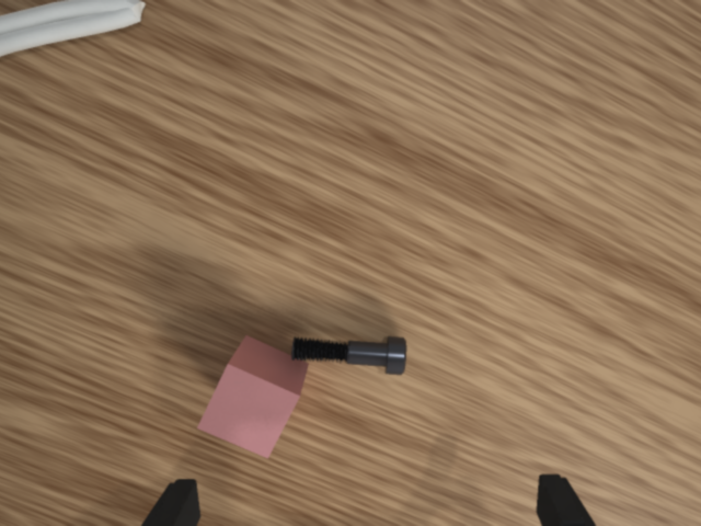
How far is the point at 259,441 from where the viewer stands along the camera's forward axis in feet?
0.633

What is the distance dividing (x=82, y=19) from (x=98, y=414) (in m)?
0.157

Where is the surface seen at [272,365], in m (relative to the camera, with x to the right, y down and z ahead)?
(-0.030, 0.040, 0.200)

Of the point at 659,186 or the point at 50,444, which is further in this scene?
the point at 50,444

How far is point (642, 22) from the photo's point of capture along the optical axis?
182 millimetres

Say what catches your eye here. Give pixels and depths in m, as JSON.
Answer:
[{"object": "bolt", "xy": [355, 353], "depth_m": 0.202}, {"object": "cube", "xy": [254, 397], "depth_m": 0.189}]

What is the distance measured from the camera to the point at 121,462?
0.753ft

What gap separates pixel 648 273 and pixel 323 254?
0.443 ft

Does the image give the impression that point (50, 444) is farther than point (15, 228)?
Yes

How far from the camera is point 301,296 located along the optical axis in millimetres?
210

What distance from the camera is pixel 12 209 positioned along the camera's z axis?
0.675 ft

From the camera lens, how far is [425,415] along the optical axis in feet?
0.723

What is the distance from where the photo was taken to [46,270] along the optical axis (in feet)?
0.691

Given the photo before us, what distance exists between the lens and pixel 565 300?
20.7 cm

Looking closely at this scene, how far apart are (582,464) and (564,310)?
74mm

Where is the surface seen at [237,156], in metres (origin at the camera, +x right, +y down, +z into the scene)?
(-0.044, -0.041, 0.198)

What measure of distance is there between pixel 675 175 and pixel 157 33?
20.6 centimetres
